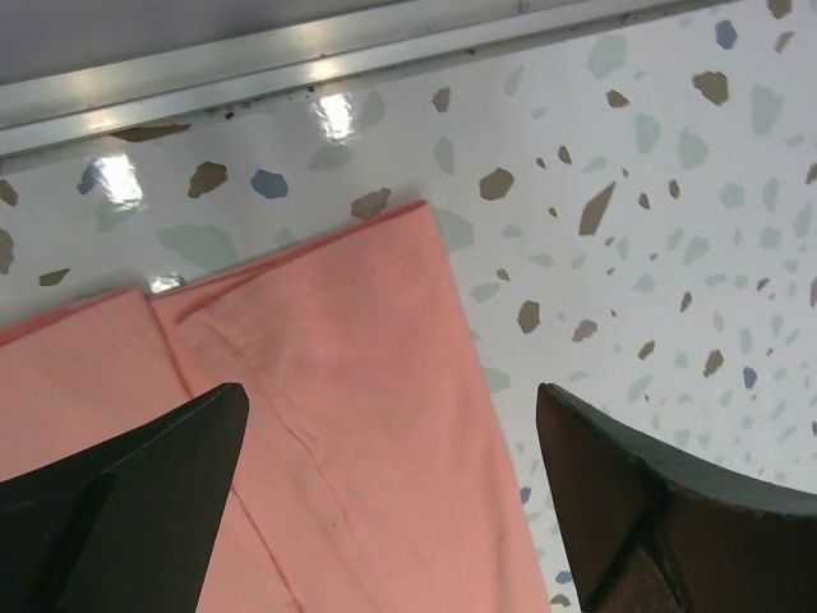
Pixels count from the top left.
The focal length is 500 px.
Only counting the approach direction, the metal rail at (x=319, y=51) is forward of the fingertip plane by 6.0 inches.
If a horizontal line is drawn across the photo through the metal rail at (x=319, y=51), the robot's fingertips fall below it.
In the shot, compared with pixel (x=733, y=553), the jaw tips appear higher.
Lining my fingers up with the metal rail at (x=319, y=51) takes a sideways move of 1.3 inches to the left.
